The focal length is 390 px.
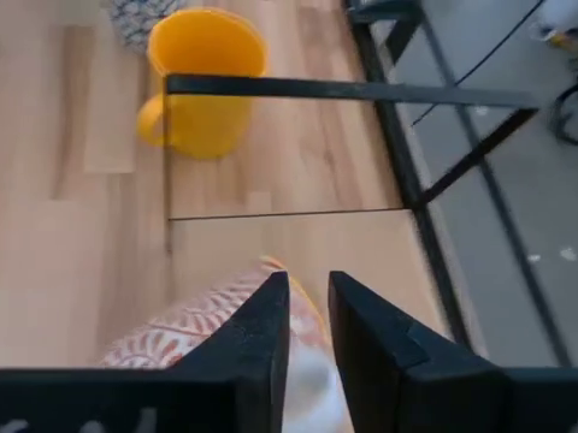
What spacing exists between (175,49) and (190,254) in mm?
166

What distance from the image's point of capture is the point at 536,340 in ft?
4.508

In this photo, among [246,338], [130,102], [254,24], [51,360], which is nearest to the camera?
[246,338]

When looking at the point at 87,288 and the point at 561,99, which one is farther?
the point at 561,99

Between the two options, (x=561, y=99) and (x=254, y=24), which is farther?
(x=561, y=99)

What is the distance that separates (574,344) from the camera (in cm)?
140.1

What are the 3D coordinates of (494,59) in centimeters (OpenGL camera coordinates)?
(110.6, 84.7, -211.1)

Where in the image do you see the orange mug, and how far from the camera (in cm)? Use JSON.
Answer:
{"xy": [208, 46], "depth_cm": 32.4}

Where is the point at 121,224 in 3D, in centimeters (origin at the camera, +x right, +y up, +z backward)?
(-13.8, -0.6, -31.4)

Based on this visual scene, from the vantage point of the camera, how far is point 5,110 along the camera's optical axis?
1.083 feet

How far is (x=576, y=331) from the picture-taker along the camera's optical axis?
1.428m

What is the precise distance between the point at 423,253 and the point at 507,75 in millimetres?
2178

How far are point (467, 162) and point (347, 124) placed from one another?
7.00 inches

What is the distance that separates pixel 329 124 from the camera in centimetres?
41.9

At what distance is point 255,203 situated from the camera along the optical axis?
35.5cm

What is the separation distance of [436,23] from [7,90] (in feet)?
7.467

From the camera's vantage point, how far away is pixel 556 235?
1614 mm

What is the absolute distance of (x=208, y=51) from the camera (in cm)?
32.6
